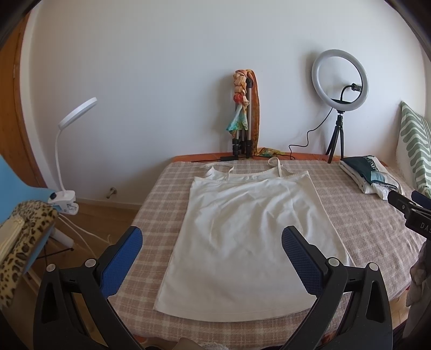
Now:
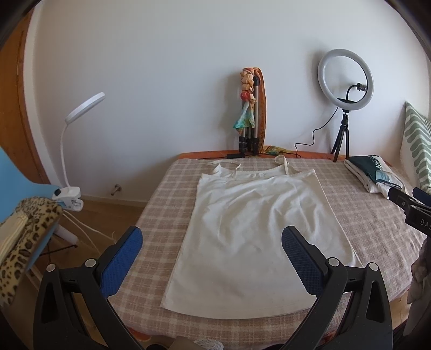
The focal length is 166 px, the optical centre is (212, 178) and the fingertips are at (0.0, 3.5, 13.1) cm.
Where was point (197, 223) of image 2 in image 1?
[189, 227]
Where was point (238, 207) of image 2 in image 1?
[230, 210]
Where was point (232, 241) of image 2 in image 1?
[224, 244]
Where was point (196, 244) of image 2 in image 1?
[188, 247]
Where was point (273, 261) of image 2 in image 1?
[265, 264]
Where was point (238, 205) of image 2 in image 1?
[230, 209]
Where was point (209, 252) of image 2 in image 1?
[200, 256]
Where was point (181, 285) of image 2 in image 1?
[173, 289]
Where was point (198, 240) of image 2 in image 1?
[189, 244]
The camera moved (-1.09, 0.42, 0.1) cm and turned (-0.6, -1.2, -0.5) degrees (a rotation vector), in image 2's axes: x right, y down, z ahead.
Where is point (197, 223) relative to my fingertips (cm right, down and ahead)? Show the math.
Match in image 1: (189, 227)
Lens distortion: small
Corrected for the turn = (189, 227) rotated by (0.6, 1.2, 0.5) degrees = (192, 225)
Shift in x = 192 - 197 = -5 px, too small to triangulate
Depth by eye ≈ 34.7 cm
Right of the camera ≈ -3.3 cm
Down from the camera ≈ 9.7 cm
From the fingertips = (right, down, depth) - fingertips = (-3.3, 9.7, 34.7) - (0.0, 3.5, 13.1) = (-3.3, 6.2, 21.6) cm
Is that point where the fingertips would close? no
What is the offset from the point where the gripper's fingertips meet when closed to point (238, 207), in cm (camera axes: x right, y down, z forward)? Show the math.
Match in image 1: (230, 210)
Lens distortion: small
Corrected for the turn = (230, 210) rotated by (0.6, 1.2, 0.5) degrees = (233, 208)
Shift in x = 233 - 238 = -5 px, too small to triangulate
Depth by eye ≈ 38.2 cm
Right of the camera = (x - centre x) × depth / focal length = (238 - 212) × 38.2 / 166 = 6.0 cm
Down from the camera = (y - centre y) × depth / focal length = (207 - 178) × 38.2 / 166 = 6.7 cm
From the fingertips = (right, down, depth) - fingertips = (6.0, 6.7, 38.2) - (0.0, 3.5, 13.1) = (6.0, 3.2, 25.1) cm
Is that point where the fingertips would close? no
